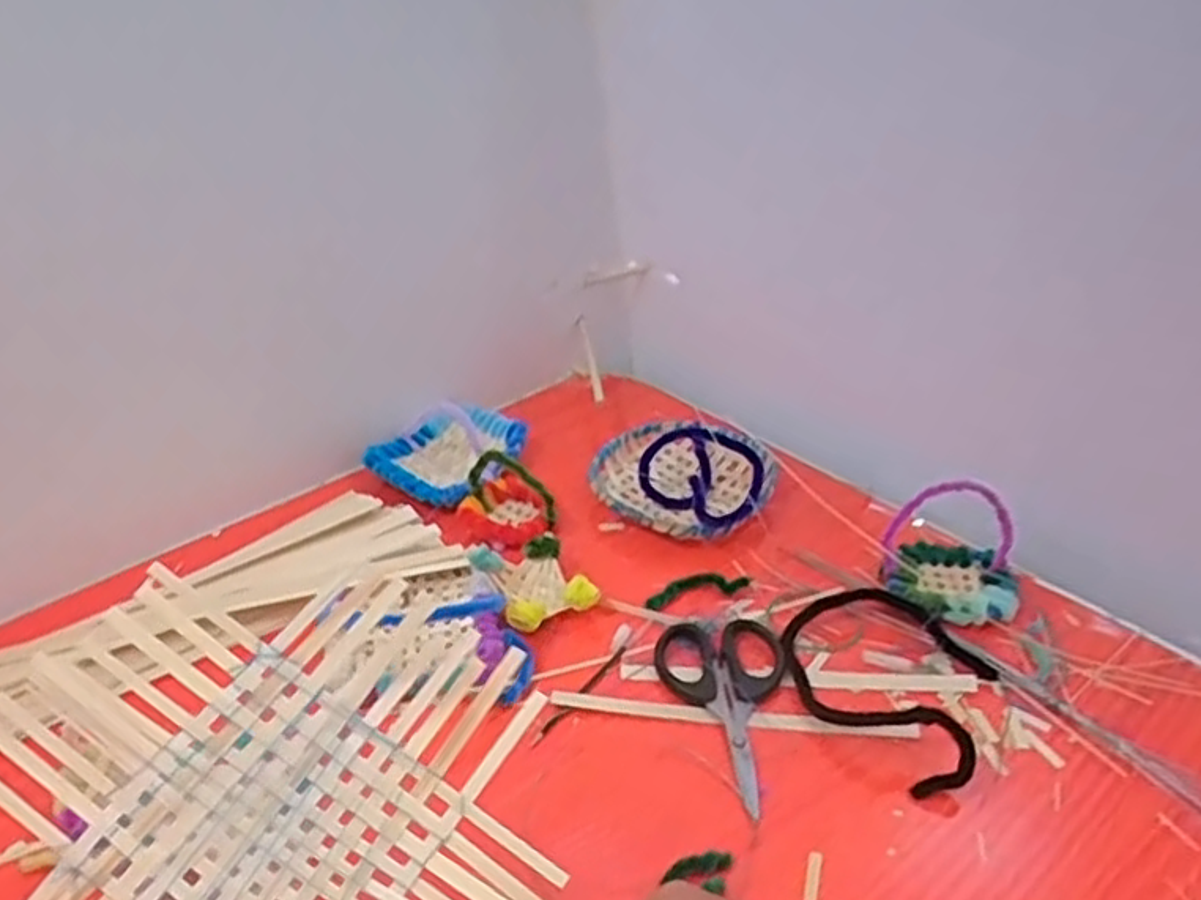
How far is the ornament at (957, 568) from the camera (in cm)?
50.8
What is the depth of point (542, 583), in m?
0.511
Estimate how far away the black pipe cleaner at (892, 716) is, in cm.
46.9
